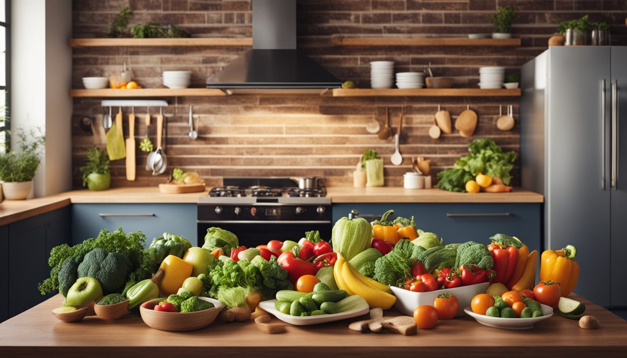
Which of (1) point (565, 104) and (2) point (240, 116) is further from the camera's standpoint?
(2) point (240, 116)

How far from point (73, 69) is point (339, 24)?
2.25 meters

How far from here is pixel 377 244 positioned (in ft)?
7.16

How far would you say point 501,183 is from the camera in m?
4.71

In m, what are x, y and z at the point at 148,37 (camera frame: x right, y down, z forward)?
(-1.35, -1.15, 5.01)

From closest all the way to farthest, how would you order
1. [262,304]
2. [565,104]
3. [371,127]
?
1. [262,304]
2. [565,104]
3. [371,127]

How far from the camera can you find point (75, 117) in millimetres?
5176

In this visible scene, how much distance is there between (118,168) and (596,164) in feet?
12.3

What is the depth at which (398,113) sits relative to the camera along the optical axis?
5.18 meters

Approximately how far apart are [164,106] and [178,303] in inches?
146

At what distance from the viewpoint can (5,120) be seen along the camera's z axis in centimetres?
454

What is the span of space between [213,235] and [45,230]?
7.44 feet

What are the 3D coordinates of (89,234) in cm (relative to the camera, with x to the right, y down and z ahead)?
(-163, 40, 447)

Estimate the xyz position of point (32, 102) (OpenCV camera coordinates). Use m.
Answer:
(-2.11, -0.57, 4.62)

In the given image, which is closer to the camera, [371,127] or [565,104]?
[565,104]

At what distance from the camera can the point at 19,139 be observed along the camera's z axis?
15.1 ft

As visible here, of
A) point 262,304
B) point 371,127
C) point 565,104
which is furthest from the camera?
point 371,127

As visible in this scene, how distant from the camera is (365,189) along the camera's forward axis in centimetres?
491

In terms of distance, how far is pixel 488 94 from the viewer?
193 inches

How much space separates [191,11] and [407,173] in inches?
88.4

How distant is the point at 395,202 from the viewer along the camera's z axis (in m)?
4.44

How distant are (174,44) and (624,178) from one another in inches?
139

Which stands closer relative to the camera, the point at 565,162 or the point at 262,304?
the point at 262,304
